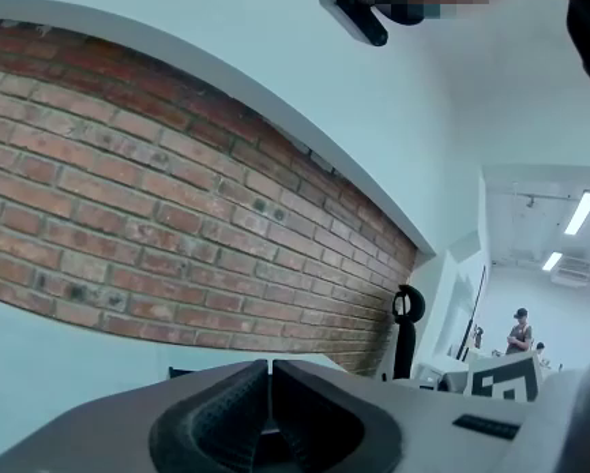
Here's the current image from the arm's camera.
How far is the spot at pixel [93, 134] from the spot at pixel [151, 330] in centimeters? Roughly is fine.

Straight line: 48 centimeters.

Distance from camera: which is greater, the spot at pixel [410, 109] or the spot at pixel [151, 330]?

The spot at pixel [410, 109].

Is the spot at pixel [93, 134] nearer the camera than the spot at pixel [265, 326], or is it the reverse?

The spot at pixel [93, 134], it seems.

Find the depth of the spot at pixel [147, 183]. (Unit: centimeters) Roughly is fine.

39 centimeters or so.

